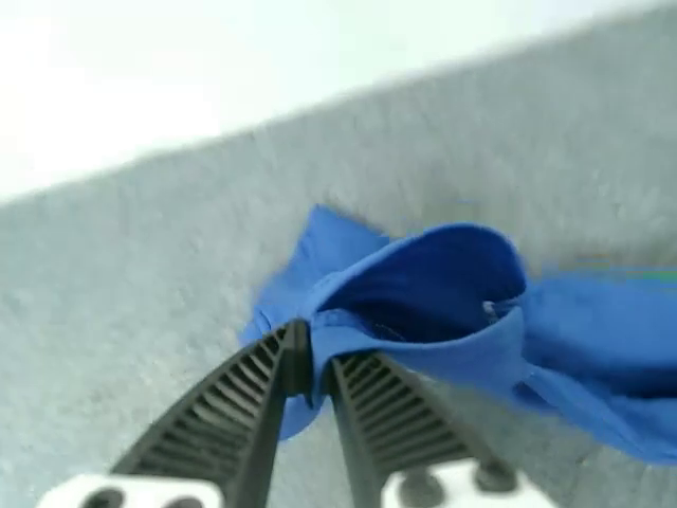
Is point x=83, y=486 nearer the camera than point x=370, y=185, or is it the reverse?

Of point x=83, y=486 and point x=370, y=185, the lower depth value goes to point x=83, y=486.

Point x=158, y=312: how much farther than point x=65, y=36?

The extra depth of point x=158, y=312 over point x=65, y=36 is 77 millimetres.

distance camera point x=335, y=90

Relative to the camera, point x=335, y=90 sits at a depth of 412 millimetres.

Are the camera and point x=35, y=343 separated by more than 200 millimetres? Answer yes or no.

yes

Tell me the distance between the camera and point x=577, y=101.

The photo places point x=577, y=101 at a depth of 393 millimetres.

